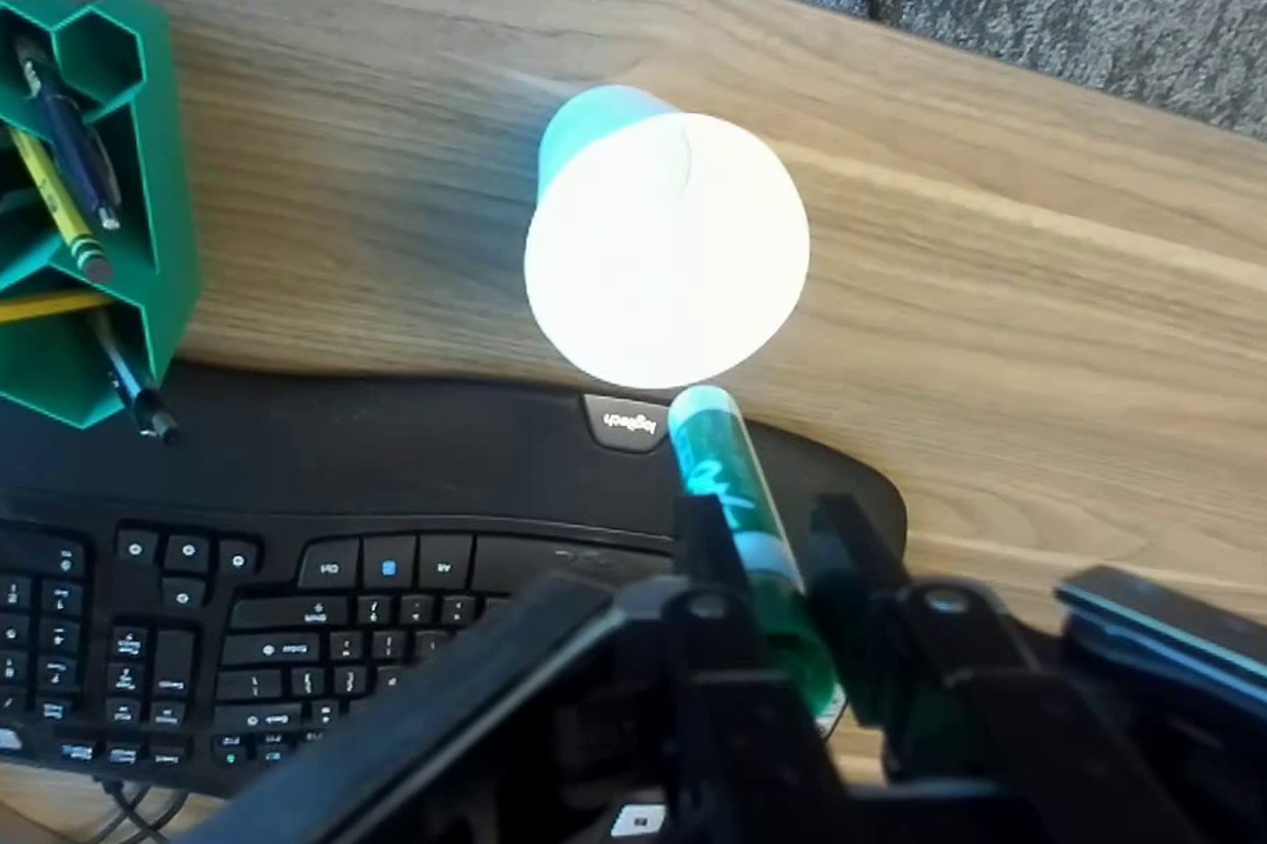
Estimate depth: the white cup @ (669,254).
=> Roughly 30.6 centimetres.
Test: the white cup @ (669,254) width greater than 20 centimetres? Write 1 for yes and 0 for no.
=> 0
